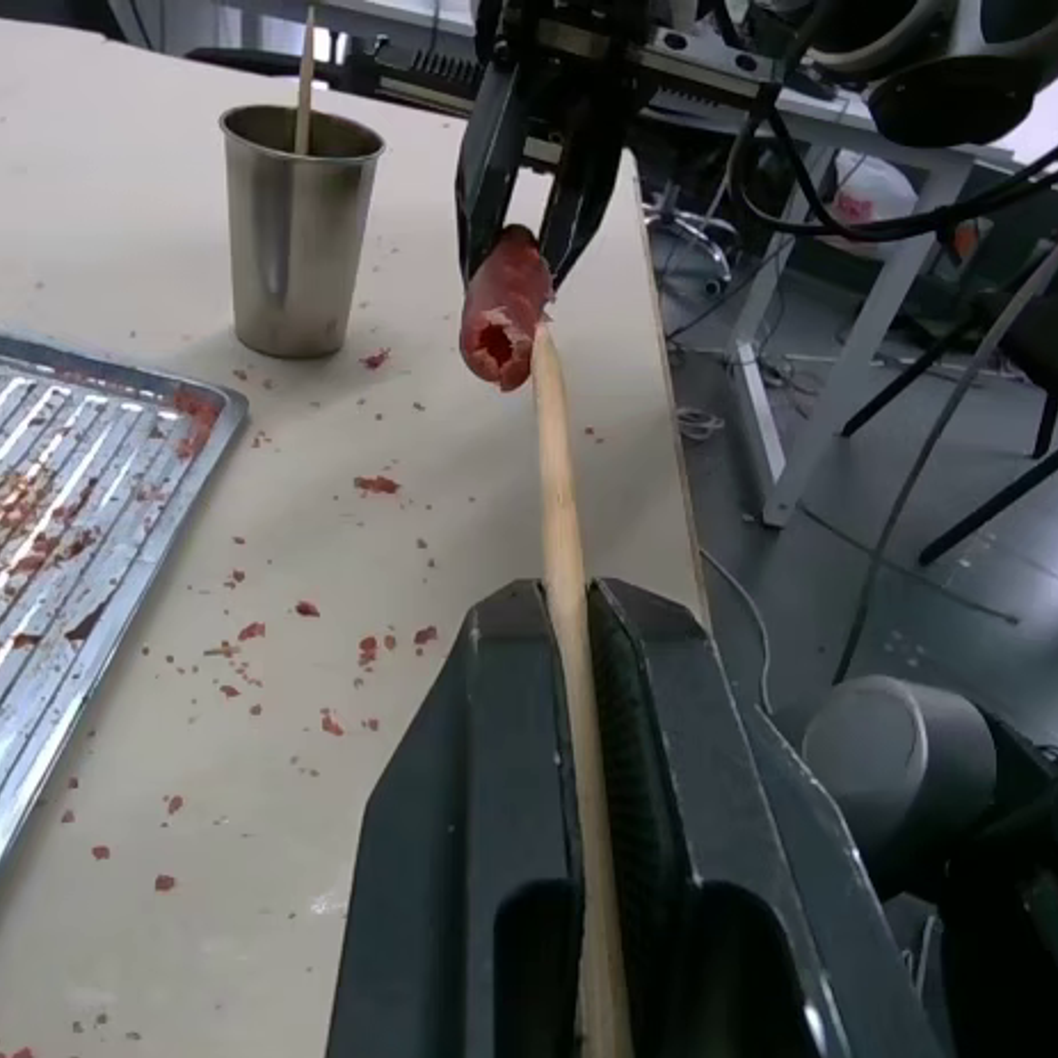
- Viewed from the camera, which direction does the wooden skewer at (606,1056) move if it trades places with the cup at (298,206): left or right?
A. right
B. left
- B
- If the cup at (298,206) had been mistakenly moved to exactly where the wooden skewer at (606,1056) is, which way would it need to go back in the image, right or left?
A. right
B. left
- B
